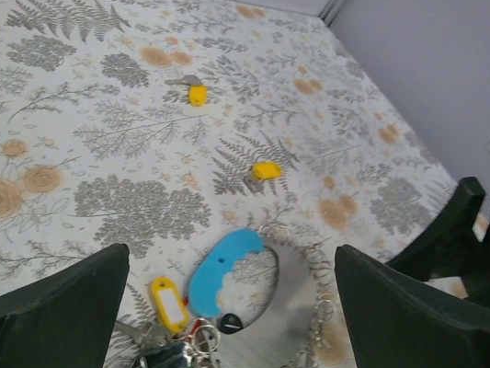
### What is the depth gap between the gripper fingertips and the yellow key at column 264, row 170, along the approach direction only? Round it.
Looks like 9 inches.

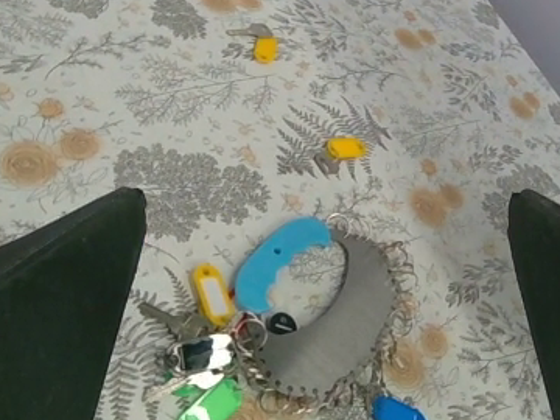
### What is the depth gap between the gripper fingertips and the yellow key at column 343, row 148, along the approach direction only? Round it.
Looks like 11 inches.

